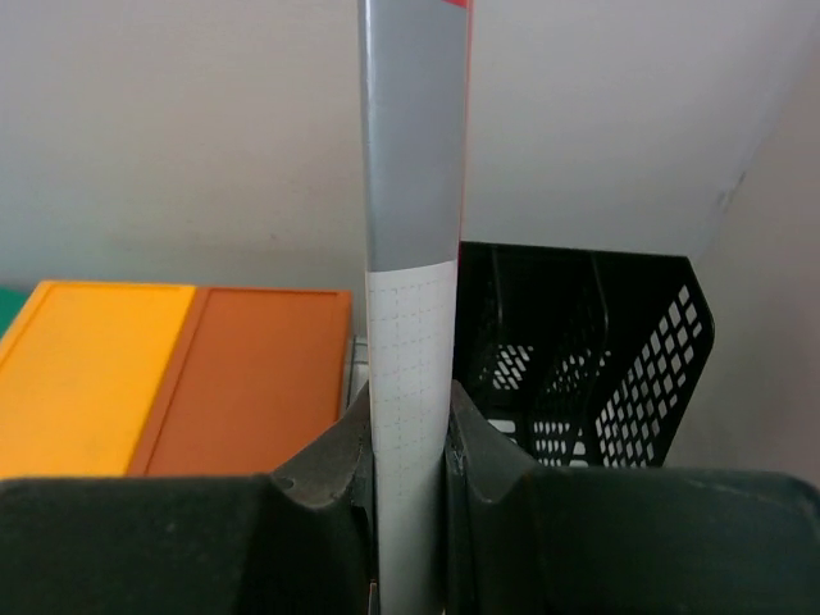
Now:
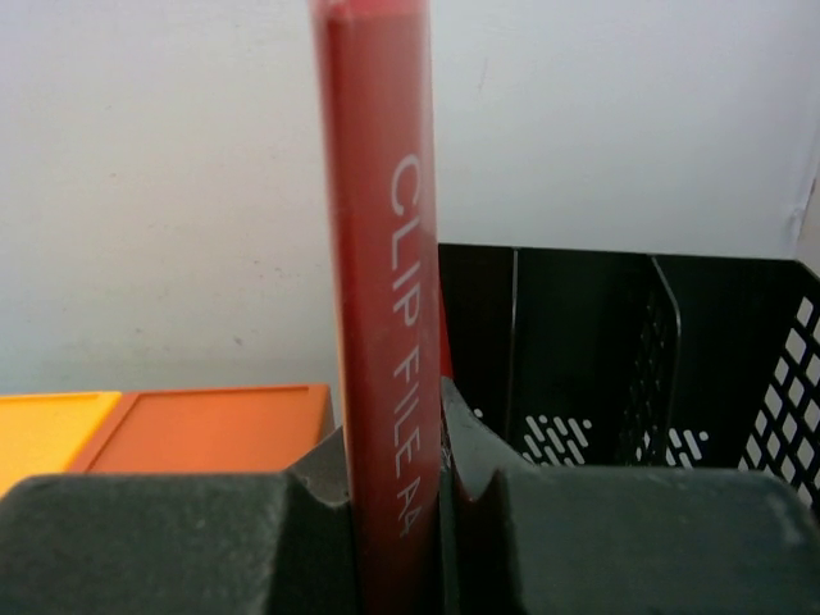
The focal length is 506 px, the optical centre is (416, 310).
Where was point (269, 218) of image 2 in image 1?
[304, 149]
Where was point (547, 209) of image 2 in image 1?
[533, 166]
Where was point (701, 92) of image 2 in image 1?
[673, 92]
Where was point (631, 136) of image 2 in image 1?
[610, 119]
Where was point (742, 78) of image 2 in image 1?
[708, 85]
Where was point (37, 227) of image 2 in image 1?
[103, 135]
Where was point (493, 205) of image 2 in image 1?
[490, 159]
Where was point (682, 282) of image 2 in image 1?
[610, 265]
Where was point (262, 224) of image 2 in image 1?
[298, 153]
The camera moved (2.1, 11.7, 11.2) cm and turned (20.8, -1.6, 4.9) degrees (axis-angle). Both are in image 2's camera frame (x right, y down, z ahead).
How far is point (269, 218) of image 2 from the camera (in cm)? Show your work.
Match in image 1: (304, 149)
Lens distortion: small
Without the rotation = (304, 149) rotated by (-20.8, 1.6, -4.9) degrees = (318, 347)
Disparity in y = 347 - 218 = 129 px
Pixels from centre = 347 - 310 = 37 px
Depth = (focal length · move down - pixels from centre · move ahead) / disparity = (506 · 11.7 - 37 · 11.2) / 129 = (5920.2 - 414.4) / 129 = 5505.8 / 129 = 42.7 cm
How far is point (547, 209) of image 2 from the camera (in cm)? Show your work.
Match in image 1: (533, 166)
Lens distortion: small
Without the rotation = (533, 166) rotated by (-20.8, 1.6, -4.9) degrees = (539, 343)
Disparity in y = 343 - 209 = 134 px
Pixels from centre = 343 - 310 = 33 px
Depth = (focal length · move down - pixels from centre · move ahead) / disparity = (506 · 11.7 - 33 · 11.2) / 134 = (5920.2 - 369.6) / 134 = 5550.6 / 134 = 41.4 cm
